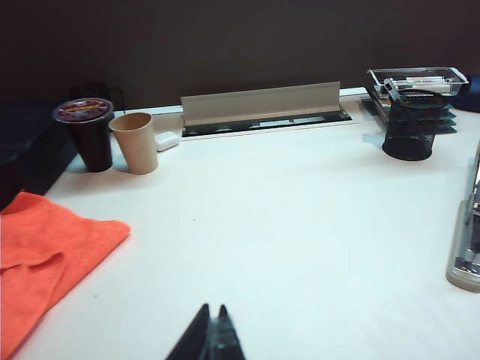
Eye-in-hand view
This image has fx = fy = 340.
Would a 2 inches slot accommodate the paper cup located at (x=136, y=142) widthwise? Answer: nope
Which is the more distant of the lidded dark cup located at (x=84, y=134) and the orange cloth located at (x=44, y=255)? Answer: the lidded dark cup
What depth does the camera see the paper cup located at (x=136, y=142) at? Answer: about 22.7 inches
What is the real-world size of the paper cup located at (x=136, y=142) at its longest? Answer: about 4.4 inches
